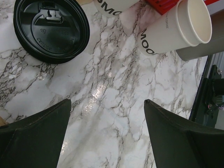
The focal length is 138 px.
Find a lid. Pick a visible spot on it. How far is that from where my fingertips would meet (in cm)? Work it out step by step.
Where the fingertips would meet: pixel (107, 103), depth ≈ 14.9 cm
Lid: pixel (50, 29), depth ≈ 18.3 cm
Ahead = object depth - fingertip depth = 18.3 - 14.9 = 3.4 cm
Right of the fingertips ≈ -7.7 cm
Down from the fingertips ≈ -9.4 cm
Distance = sqrt(ahead^2 + right^2 + down^2) = sqrt(3.4^2 + (-7.7)^2 + (-9.4)^2) = 12.6 cm
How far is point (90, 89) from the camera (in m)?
0.245
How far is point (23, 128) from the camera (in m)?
0.074
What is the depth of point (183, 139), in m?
0.068
